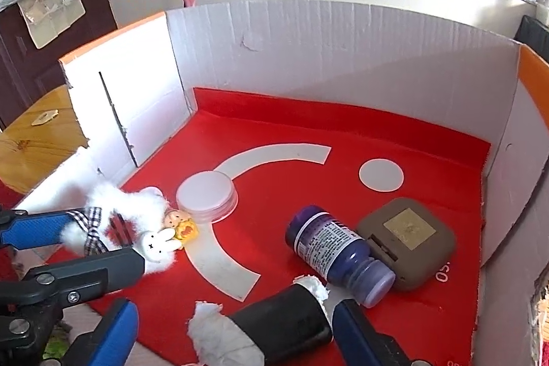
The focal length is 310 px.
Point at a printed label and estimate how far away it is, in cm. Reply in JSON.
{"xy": [332, 247], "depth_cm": 14.1}
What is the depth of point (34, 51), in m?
1.039
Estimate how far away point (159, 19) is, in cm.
22.3
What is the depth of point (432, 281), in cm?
14.0
